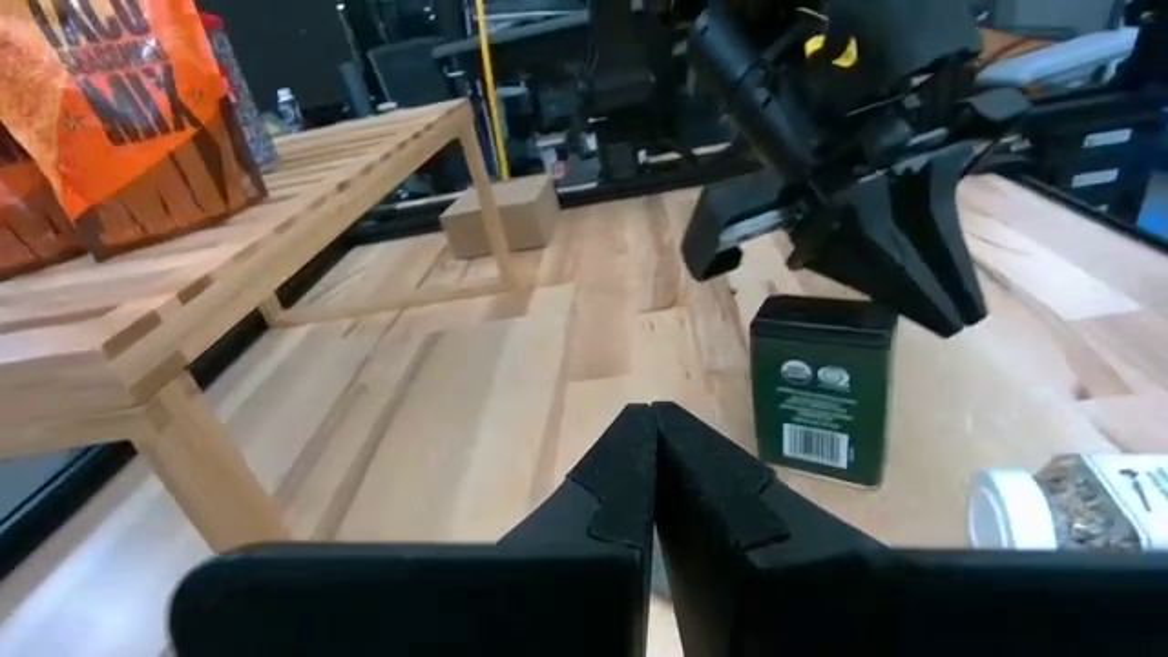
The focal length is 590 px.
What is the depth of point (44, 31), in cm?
20.1
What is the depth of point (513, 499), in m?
0.33
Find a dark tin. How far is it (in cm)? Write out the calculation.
Location: (820, 391)
Edge pixels: (811, 472), (826, 297)
Span in the image = sqrt((826 - 811)^2 + (472 - 297)^2) = 176 px
Actual span ≈ 8.8 cm
Depth = focal length * actual span / span in the image = 590 * 8.8 / 176 = 29.5 cm
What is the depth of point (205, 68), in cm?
24.0
